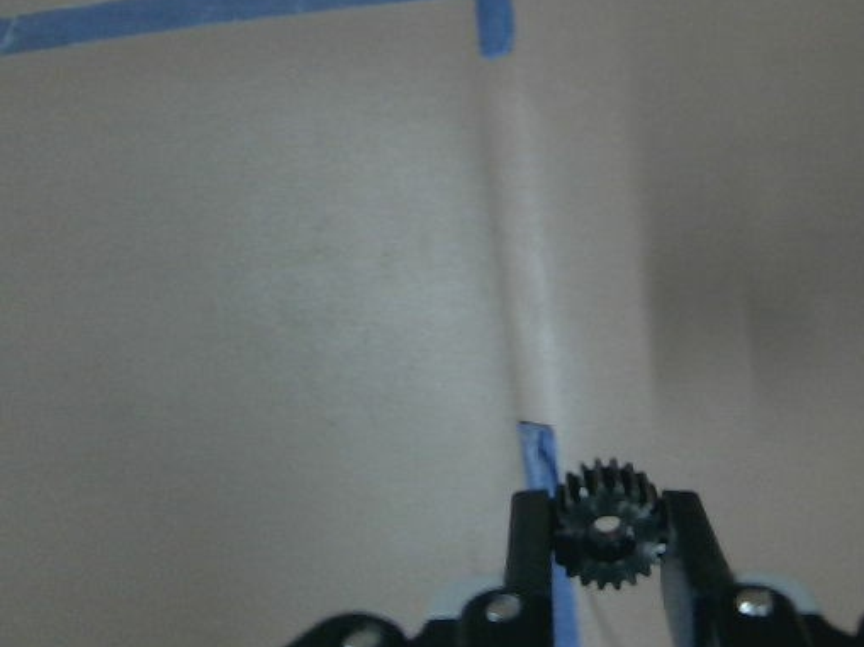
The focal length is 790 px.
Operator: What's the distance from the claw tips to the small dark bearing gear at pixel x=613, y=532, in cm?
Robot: 1.7
